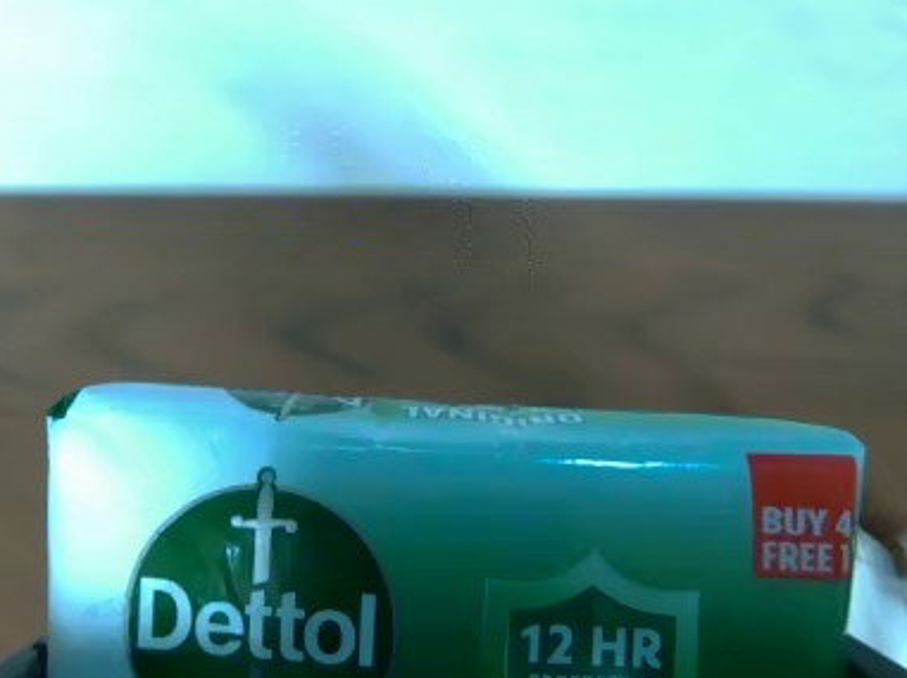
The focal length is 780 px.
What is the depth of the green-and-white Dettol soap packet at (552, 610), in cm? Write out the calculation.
Real size: about 8.0 cm
Edge pixels: (51, 604), (843, 614)
Apparent size = sqrt((843 - 51)^2 + (614 - 604)^2) = 792 px
Depth = focal length * real size / apparent size = 780 * 8.0 / 792 = 7.9 cm
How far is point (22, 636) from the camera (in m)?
0.37
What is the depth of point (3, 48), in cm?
36.8
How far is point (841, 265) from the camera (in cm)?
51.2
